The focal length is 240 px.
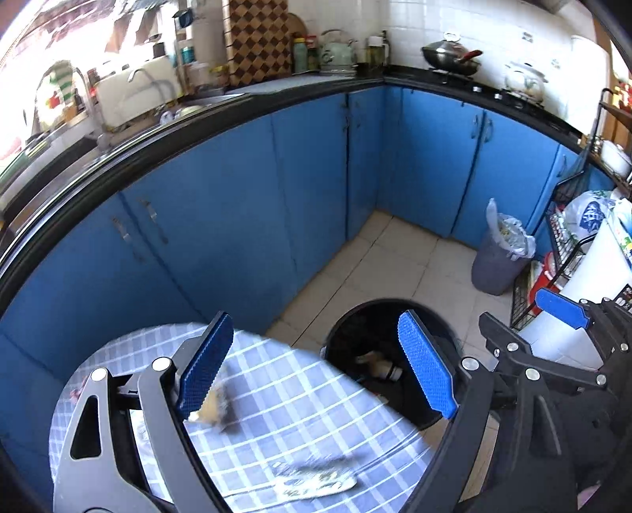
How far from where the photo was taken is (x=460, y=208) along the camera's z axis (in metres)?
1.044

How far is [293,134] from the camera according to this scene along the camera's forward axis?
1.923ft

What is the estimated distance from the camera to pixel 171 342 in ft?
0.870

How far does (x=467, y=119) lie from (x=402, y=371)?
3.161ft

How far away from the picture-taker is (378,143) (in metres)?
1.047

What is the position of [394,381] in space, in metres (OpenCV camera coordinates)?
(0.181, 0.293, 0.485)

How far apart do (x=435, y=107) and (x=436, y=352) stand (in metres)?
1.088

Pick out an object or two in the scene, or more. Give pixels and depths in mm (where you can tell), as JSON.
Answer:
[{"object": "checked tablecloth", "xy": [277, 399], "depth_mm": 222}, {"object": "blurred yellowish scrap", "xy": [213, 407], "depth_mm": 192}, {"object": "flattened wrapper", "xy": [312, 480]}]

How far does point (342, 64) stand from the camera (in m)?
0.943

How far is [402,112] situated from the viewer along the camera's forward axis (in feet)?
3.020

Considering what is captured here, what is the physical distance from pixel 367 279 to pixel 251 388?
90.2 cm

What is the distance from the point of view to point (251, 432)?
0.195 meters

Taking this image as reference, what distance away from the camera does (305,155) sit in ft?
2.192

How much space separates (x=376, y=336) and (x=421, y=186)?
0.922m

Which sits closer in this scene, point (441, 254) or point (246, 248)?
point (246, 248)

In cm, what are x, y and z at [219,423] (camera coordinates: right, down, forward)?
(-9.6, 17.0, 18.7)

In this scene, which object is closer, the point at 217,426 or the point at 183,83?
the point at 217,426

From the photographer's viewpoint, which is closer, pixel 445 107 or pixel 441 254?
pixel 445 107
